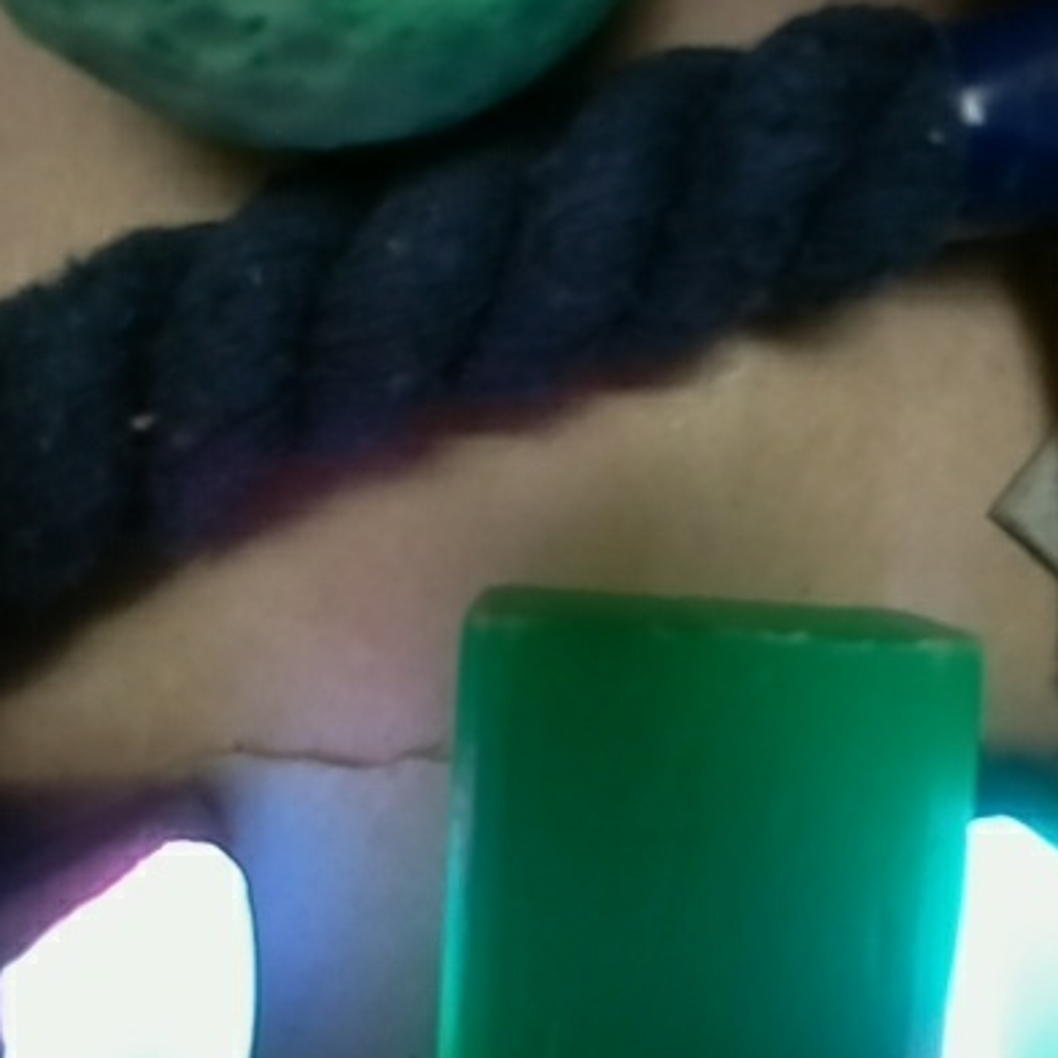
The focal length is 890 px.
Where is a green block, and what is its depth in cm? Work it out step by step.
Pixel: (711, 813)
Opposite edges: (450, 870), (959, 902)
Span in pixels = √((959 - 450)² + (902 - 870)²) = 510 px
True span ≈ 3.0 cm
Distance from the camera = focal length × true span / span in pixels = 890 × 3.0 / 510 = 5.2 cm
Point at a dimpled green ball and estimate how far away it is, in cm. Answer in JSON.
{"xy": [279, 4], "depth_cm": 3.6}
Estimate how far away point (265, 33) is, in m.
0.037
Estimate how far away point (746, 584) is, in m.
0.060
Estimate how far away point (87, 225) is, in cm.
5.6
